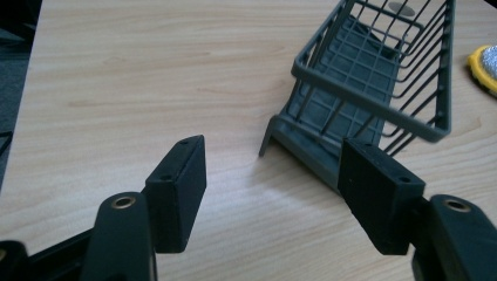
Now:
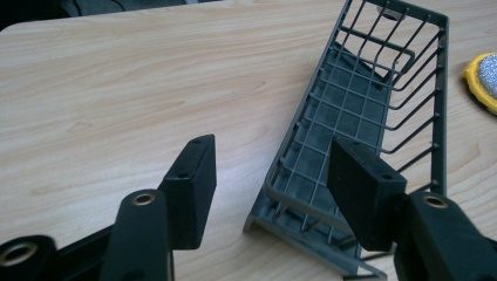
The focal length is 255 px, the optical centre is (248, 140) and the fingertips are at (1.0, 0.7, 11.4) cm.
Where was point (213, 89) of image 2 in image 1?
[237, 47]
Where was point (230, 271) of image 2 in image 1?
[245, 185]
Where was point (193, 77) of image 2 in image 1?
[219, 36]
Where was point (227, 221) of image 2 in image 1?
[244, 147]
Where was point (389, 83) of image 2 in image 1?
[396, 60]
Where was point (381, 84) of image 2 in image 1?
[387, 61]
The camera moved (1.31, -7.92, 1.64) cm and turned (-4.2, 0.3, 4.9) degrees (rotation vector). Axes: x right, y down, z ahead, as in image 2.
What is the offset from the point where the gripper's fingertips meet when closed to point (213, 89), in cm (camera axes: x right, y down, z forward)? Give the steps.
Match in image 1: (237, 47)
Lens distortion: small
Corrected for the turn = (237, 47) rotated by (4.2, -0.3, -4.9) degrees = (226, 27)
Parallax in y = 27 - 89 = -62 px
Pixels from centre = 27 - 140 = -113 px
Depth = (focal length * move down - pixels from centre * move ahead) / parallax = (255 * (-7.92) - (-113) * 1.64) / (-62) = (-2019.6 - (-185.32)) / (-62) = -1834.28 / (-62) = 29.6 cm
Right of the camera = (x - centre x) * depth / focal length = (213 - 248) * 29.6 / 255 = -4.1 cm
Down from the camera = (y - centre y) * depth / focal length = (89 - 140) * 29.6 / 255 = -5.9 cm
Offset = (right, down, depth) - fingertips = (-4.1, -5.9, 29.6) - (1.0, 0.7, 11.4) = (-5.1, -6.6, 18.2) cm
Between the fingers? no
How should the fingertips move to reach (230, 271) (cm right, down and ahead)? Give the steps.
Match in image 1: (245, 185)
Lens distortion: small
Corrected for the turn = (245, 185) rotated by (4.2, -0.3, -4.9) degrees = (247, 166)
Parallax in y = 166 - 271 = -105 px
Pixels from centre = 166 - 140 = 26 px
Depth = (focal length * move down - pixels from centre * move ahead) / parallax = (255 * (-7.92) - 26 * 1.64) / (-105) = (-2019.6 - 42.64) / (-105) = -2062.24 / (-105) = 19.6 cm
Right of the camera = (x - centre x) * depth / focal length = (230 - 248) * 19.6 / 255 = -1.4 cm
Down from the camera = (y - centre y) * depth / focal length = (271 - 140) * 19.6 / 255 = 10.1 cm
Offset = (right, down, depth) - fingertips = (-1.4, 10.1, 19.6) - (1.0, 0.7, 11.4) = (-2.4, 9.4, 8.2) cm
Between the fingers? no
